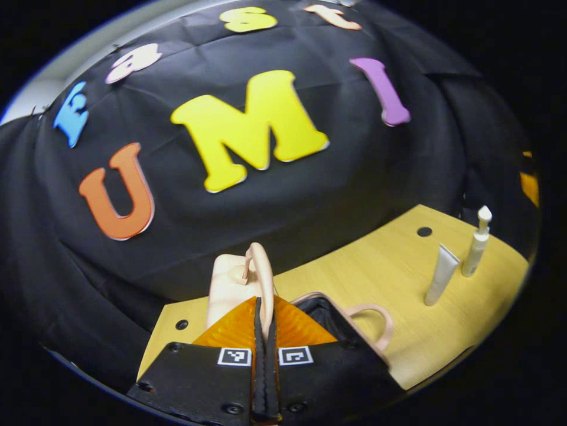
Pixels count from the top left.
- Check which of point [381, 284] and point [405, 115] is farther from the camera.
= point [405, 115]
- distance from camera to point [342, 178], in cm?
= 50.1
- By how much does the camera's distance to point [124, 212] exceed its distance to point [230, 347], in cm?
= 35.2
- Measure how far point [405, 115] and point [381, 284] are from each other. Give it in cm.
= 60.6
